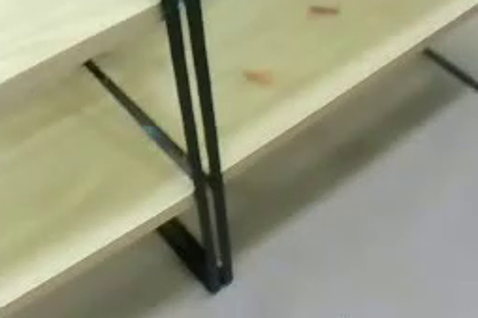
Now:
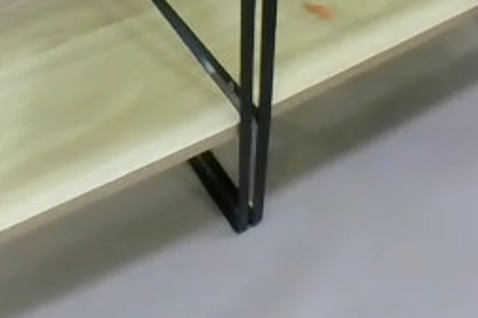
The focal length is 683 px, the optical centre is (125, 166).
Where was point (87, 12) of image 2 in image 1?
[48, 106]
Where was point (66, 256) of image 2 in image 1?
out of view
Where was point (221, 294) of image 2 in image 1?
out of view
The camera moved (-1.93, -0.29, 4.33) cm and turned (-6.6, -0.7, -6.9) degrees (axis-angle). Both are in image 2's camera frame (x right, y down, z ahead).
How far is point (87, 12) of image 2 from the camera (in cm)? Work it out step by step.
Same point in image 1: (48, 106)
Lens distortion: small
Corrected for the turn = (48, 106) rotated by (6.6, 0.7, 6.9) degrees = (68, 17)
Disparity in x = 68 - 87 = -19 px
Pixels from centre = 68 - 125 = -57 px
Depth = (focal length * move right - pixels from centre * move ahead) / disparity = (683 * (-1.93) - (-57) * 4.33) / (-19) = (-1318.19 - (-246.81)) / (-19) = -1071.38 / (-19) = 56.4 cm
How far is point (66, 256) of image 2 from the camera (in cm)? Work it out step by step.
Same point in image 1: out of view, so can't triangulate
Depth ~ 61.0 cm
